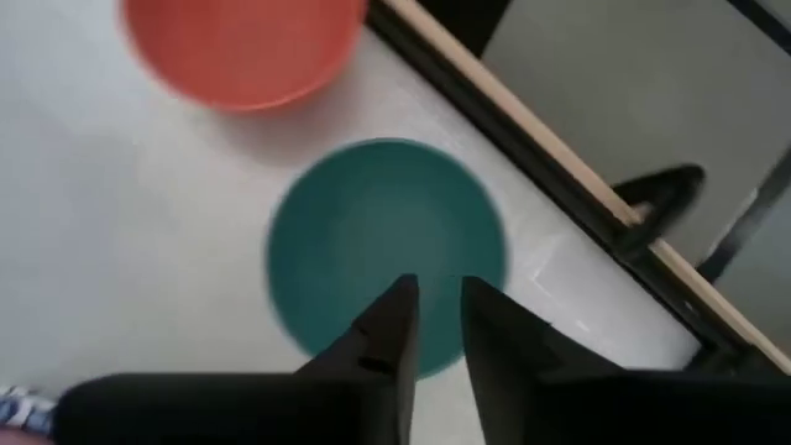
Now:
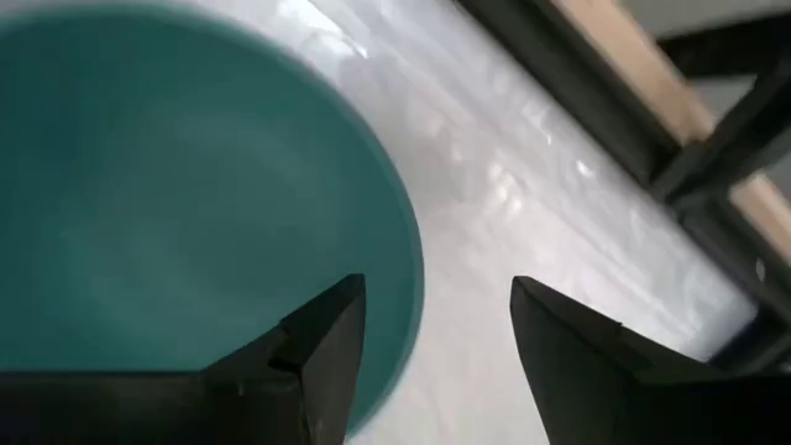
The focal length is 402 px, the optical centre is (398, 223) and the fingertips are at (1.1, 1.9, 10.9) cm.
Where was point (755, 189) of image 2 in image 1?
[664, 248]
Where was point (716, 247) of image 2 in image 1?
[657, 289]
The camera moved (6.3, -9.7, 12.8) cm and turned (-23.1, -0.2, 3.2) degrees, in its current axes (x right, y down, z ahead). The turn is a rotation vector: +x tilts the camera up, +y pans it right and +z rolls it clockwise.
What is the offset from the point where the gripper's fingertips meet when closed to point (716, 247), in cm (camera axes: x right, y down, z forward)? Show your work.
Same point in image 1: (657, 289)
Lens distortion: small
Without the rotation = (657, 289) rotated by (23.1, 0.2, -3.2) degrees = (664, 109)
Parallax in y = 109 − 247 = -138 px
Pixels from centre = 109 − 223 = -114 px
Depth = (focal length × move down − pixels from centre × move ahead) / parallax = (402 × (-9.7) − (-114) × 12.8) / (-138) = (-3899.4 − (-1459.2)) / (-138) = -2440.2 / (-138) = 17.7 cm
Right of the camera ≈ 14.2 cm
Down from the camera ≈ 1.1 cm
Offset = (right, down, depth) − fingertips = (14.2, 1.1, 17.7) − (1.1, 1.9, 10.9) = (13.1, -0.8, 6.8) cm
If I closed now, would that point be between the fingertips? no
